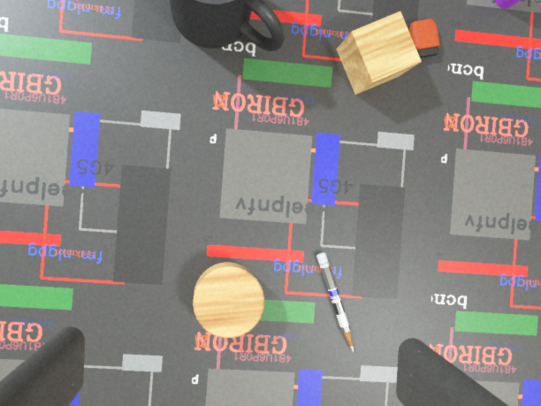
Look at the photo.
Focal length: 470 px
The estimated depth of the plug at [425, 37] from the camera is 42.0 centimetres.
The picture puts the spot at pixel [152, 349] at a depth of 39.8 centimetres.
When the mug at [224, 19] and the spot at pixel [187, 351] are compared by distance to the camera, the closer is the mug at [224, 19].
